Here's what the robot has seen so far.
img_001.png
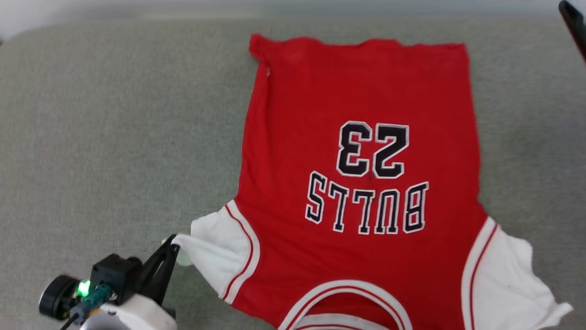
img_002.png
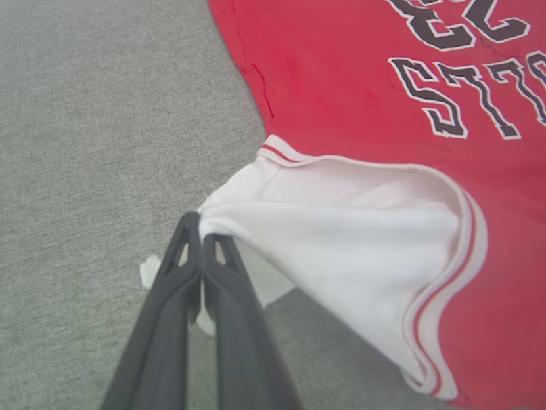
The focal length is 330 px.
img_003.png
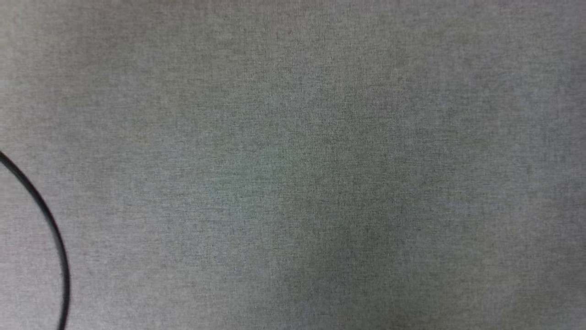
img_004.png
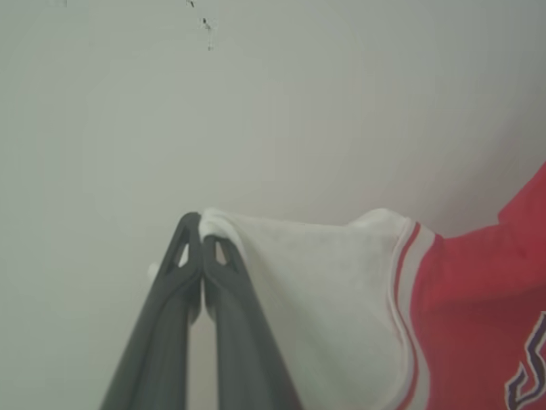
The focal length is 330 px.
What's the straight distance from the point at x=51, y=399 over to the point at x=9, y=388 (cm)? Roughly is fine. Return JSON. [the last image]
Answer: {"value_cm": 4}
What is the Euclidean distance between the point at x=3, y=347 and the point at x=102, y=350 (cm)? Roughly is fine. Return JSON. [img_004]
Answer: {"value_cm": 9}
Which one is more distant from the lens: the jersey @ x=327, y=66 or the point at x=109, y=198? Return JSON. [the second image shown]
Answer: {"value": "jersey @ x=327, y=66"}
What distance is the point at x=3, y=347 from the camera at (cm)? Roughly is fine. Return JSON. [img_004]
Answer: {"value_cm": 27}
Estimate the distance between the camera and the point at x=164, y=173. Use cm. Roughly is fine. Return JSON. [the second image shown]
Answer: {"value_cm": 18}
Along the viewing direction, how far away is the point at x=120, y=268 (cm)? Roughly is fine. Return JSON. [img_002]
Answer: {"value_cm": 15}
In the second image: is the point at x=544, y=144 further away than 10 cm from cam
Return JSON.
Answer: {"value": true}
